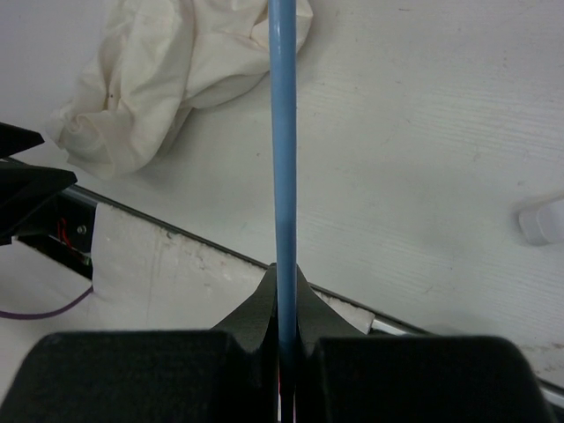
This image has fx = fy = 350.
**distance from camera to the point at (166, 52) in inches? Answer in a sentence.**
The z-distance from the camera to the point at (166, 52) is 13.0 in.

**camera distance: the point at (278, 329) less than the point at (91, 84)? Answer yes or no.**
Yes

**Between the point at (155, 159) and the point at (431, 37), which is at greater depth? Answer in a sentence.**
Of the point at (155, 159) and the point at (431, 37), the one with the larger depth is the point at (155, 159).

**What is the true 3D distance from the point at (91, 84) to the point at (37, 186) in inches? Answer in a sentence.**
A straight line from the point at (91, 84) to the point at (37, 186) would be 5.2 in long.

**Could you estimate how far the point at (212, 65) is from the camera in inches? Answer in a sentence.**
As far as I can tell, the point at (212, 65) is 13.1 in from the camera.

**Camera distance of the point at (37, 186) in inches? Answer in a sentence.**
The camera is separated from the point at (37, 186) by 11.0 in.

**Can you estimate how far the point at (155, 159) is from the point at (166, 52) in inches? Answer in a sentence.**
As the crow flies, the point at (166, 52) to the point at (155, 159) is 6.2 in.

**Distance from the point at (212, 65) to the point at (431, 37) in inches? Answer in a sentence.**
The distance separating the point at (431, 37) and the point at (212, 65) is roughly 7.9 in.

